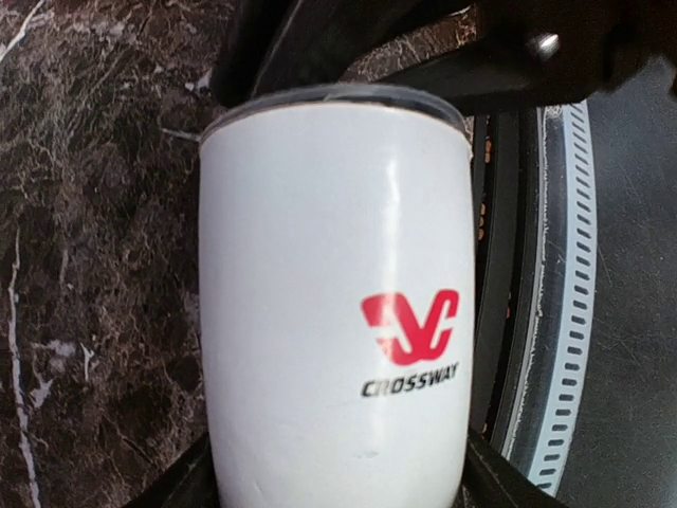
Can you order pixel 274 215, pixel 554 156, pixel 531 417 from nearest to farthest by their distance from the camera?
pixel 274 215 → pixel 531 417 → pixel 554 156

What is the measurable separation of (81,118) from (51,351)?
12.7cm

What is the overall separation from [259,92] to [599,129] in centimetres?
33.7

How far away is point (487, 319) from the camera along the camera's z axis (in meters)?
0.197

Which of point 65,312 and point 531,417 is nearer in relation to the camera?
point 65,312

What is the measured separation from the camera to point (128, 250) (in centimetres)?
15.9

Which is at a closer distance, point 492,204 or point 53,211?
point 53,211

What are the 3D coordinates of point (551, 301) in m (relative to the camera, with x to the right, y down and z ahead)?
(0.146, 0.030, 0.208)

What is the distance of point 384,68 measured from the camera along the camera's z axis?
21.1 centimetres

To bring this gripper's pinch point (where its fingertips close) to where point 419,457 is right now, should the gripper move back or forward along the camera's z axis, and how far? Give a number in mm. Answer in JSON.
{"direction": "back", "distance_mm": 38}

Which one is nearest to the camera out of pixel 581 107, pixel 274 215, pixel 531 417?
pixel 274 215

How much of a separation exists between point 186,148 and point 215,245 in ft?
0.442

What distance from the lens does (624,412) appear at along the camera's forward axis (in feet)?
0.692

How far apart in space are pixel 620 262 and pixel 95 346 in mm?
365

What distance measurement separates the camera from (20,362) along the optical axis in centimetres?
13.4

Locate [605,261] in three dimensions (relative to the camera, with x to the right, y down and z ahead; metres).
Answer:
(0.217, 0.005, 0.228)

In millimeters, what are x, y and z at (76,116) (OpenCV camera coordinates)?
(-143, -78, 161)

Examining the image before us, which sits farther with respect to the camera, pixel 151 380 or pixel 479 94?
pixel 151 380

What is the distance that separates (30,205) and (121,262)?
0.067 m

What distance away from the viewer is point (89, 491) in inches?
5.14

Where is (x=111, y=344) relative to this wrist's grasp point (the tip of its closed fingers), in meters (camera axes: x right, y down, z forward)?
(-0.107, -0.011, 0.057)

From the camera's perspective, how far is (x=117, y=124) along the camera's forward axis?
0.546 feet

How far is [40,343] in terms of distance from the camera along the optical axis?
13.9 centimetres

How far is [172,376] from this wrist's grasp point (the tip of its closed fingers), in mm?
98

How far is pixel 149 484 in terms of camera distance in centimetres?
6.1

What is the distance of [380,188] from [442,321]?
0.024 meters

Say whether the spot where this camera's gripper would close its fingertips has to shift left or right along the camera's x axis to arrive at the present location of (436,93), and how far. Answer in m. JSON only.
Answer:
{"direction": "right", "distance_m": 0.020}
